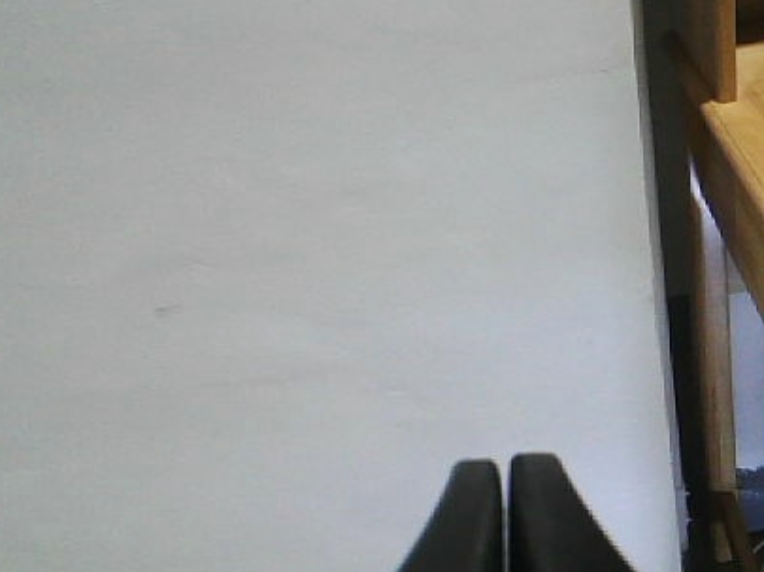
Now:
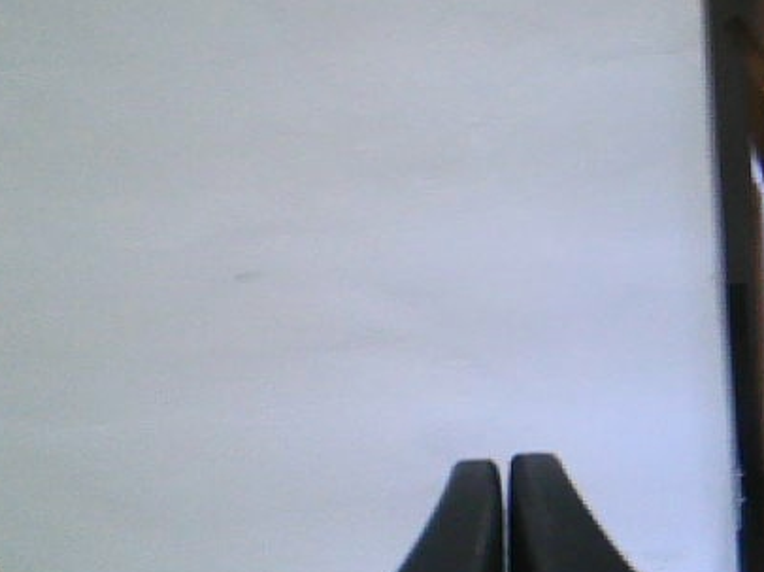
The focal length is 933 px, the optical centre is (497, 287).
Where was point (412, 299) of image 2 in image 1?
[342, 327]
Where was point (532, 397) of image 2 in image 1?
[471, 424]
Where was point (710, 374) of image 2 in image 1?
[651, 396]
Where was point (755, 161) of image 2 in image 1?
[694, 176]
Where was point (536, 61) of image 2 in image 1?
[463, 80]
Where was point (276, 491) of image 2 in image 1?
[205, 530]
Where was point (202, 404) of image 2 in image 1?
[123, 442]
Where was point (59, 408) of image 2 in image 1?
out of view
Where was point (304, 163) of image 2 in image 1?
[223, 188]
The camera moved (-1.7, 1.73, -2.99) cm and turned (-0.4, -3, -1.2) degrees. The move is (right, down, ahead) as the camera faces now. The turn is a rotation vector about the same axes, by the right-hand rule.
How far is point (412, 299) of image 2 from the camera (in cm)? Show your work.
In image 1: (342, 327)
Lens distortion: small
Without the rotation = (342, 327) rotated by (0.4, 3, 1.2) degrees = (391, 317)
Parallax in x = 391 - 412 = -21 px
Pixels from centre = 391 - 497 = -106 px
Depth = (focal length · move right - pixels from centre · move ahead) / parallax = (933 · (-1.7) - (-106) · (-2.99)) / (-21) = (-1586.1 - 316.94) / (-21) = -1903.04 / (-21) = 90.6 cm
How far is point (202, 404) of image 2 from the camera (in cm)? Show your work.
In image 1: (123, 442)
Lens distortion: small
Without the rotation = (123, 442) rotated by (0.4, 3, 1.2) degrees = (176, 425)
Parallax in x = 176 - 202 = -26 px
Pixels from centre = 176 - 497 = -321 px
Depth = (focal length · move right - pixels from centre · move ahead) / parallax = (933 · (-1.7) - (-321) · (-2.99)) / (-26) = (-1586.1 - 959.79) / (-26) = -2545.89 / (-26) = 97.9 cm
